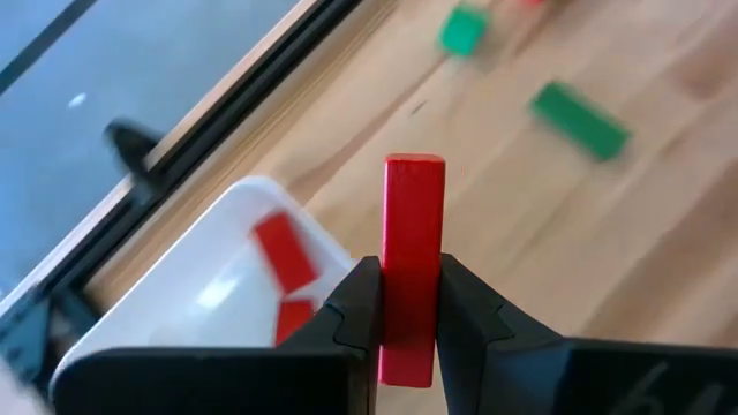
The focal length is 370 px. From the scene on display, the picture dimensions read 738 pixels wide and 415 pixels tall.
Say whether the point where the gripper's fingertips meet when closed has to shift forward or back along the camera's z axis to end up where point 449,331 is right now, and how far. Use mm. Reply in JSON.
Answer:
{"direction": "back", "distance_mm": 32}

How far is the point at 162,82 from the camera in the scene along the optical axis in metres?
1.31

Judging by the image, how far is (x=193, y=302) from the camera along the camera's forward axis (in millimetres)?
313

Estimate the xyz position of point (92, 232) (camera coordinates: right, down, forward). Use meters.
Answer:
(-0.236, 0.018, 0.314)

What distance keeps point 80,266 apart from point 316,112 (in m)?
0.24

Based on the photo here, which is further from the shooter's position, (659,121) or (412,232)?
(659,121)

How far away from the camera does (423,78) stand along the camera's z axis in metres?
0.33

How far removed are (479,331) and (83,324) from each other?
36.1 cm

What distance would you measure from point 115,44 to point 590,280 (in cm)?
167.4

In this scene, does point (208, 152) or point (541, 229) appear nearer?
point (541, 229)

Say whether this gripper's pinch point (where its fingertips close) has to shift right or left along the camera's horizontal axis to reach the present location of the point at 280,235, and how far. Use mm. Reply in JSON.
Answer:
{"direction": "left", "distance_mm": 83}

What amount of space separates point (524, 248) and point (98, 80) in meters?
1.60

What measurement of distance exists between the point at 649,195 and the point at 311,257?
274 millimetres

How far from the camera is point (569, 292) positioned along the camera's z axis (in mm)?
290

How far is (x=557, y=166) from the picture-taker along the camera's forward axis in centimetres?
30.4

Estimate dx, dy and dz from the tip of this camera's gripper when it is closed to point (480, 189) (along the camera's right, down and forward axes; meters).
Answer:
(0.080, -0.037, 0.198)

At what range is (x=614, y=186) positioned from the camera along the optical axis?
298mm

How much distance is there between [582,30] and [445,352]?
343 millimetres

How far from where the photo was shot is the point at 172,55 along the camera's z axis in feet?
4.34

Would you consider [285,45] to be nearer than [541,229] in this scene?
No

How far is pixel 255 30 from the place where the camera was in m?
1.30

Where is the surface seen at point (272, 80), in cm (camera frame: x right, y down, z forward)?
(-8.7, -11.6, 32.9)

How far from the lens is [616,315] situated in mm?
285

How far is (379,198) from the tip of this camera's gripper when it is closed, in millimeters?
207

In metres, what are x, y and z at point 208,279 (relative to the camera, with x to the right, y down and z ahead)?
(-0.137, 0.057, 0.312)
